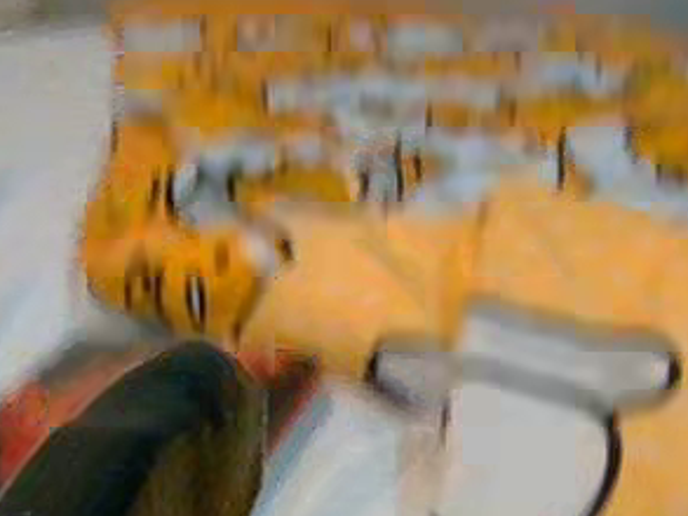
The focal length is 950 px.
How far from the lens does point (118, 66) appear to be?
1.031m

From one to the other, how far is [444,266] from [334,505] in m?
0.160

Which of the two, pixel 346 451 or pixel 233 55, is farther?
pixel 233 55

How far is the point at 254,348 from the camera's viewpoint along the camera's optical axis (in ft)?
1.601

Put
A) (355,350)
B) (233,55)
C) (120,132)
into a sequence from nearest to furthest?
(355,350)
(120,132)
(233,55)

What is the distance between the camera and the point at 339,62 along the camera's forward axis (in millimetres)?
1051

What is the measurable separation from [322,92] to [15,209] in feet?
1.156

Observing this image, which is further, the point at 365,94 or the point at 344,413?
the point at 365,94

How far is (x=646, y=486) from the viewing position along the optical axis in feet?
1.139

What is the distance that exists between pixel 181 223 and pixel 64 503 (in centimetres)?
56.9

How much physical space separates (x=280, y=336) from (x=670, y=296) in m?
0.193

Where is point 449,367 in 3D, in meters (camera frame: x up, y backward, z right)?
(-0.050, -0.425, 0.048)

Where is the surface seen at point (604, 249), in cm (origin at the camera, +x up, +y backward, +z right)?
(0.4, -45.3, 12.8)

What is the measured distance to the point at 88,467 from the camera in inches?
2.91

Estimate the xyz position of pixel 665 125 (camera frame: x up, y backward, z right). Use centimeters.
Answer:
(12.5, -85.5, 30.0)

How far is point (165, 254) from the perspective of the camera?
0.537m

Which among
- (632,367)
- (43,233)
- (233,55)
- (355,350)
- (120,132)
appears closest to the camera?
(632,367)

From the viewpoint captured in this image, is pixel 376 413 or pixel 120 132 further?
pixel 120 132

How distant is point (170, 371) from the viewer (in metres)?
0.093

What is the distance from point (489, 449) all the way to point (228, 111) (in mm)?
567

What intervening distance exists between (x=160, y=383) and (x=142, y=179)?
2.049 feet

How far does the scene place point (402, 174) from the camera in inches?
28.65

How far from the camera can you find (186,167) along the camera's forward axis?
0.719 meters
